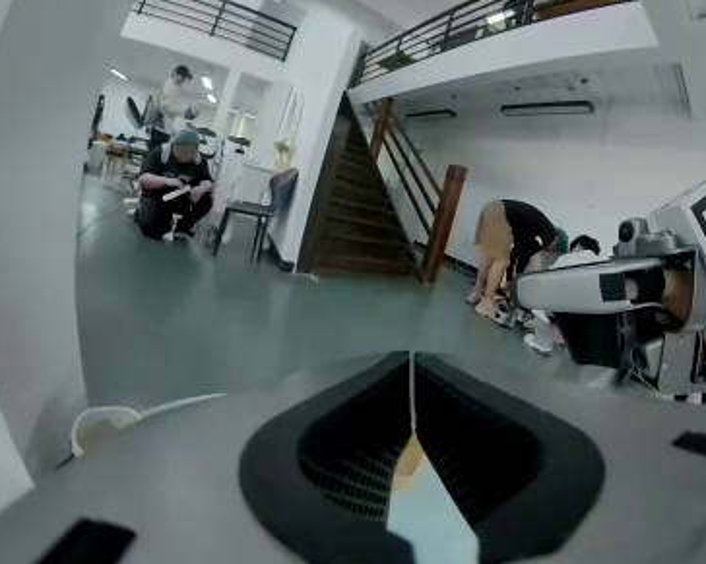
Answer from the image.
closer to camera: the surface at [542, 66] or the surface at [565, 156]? the surface at [542, 66]
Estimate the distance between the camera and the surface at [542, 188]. 2.98m
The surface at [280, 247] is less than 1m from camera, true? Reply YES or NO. NO
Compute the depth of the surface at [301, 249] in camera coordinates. 2.38m
